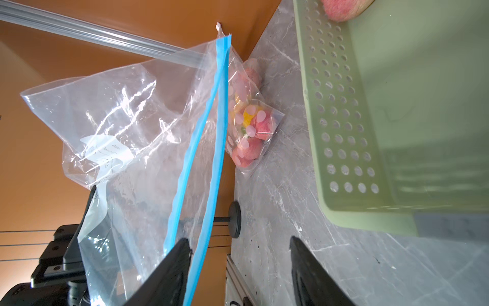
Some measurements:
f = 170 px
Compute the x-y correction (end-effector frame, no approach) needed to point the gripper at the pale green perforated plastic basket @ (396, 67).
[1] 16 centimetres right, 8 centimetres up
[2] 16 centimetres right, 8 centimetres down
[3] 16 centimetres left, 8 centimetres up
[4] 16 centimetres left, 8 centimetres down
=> [1] 16 centimetres right, 8 centimetres up
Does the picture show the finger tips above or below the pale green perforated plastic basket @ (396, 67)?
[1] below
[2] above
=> [1] below
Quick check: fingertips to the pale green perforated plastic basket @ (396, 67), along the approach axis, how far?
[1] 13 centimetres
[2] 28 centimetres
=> [1] 13 centimetres
